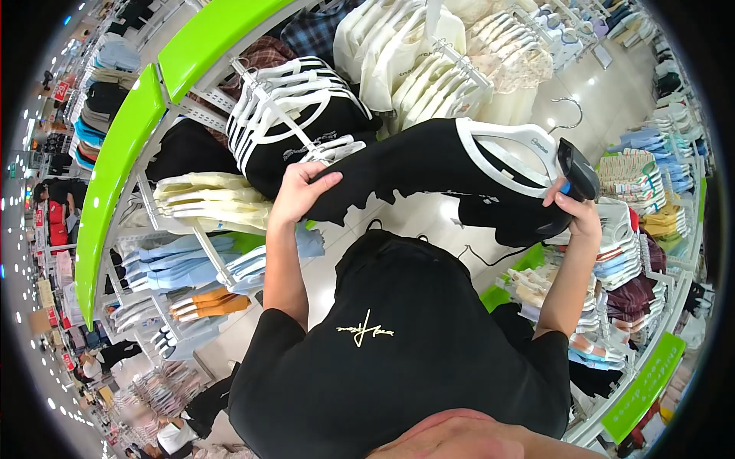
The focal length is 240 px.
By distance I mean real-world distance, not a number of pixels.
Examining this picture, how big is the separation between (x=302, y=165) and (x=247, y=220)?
0.277 metres

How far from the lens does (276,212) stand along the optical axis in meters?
0.397

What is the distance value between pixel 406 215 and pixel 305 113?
1.104 m

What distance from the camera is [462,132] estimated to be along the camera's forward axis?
308 mm

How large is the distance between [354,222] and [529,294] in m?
1.146

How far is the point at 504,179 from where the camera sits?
1.068 feet

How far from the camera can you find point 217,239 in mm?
1037

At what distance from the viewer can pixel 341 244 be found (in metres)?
1.572

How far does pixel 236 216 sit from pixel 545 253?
5.209 feet

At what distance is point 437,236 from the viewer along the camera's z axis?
1.483 metres

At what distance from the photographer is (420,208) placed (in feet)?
4.865

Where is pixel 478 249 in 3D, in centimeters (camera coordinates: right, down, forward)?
(77.5, 13.5, 144.7)

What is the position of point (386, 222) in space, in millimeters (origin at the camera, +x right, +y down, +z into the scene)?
(156, -42, 1565)

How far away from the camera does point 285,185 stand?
39.3 centimetres

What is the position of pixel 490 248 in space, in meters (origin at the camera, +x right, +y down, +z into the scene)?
(0.887, 0.131, 1.480)

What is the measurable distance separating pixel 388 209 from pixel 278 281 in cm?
120.8

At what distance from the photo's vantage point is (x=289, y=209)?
39.2 cm
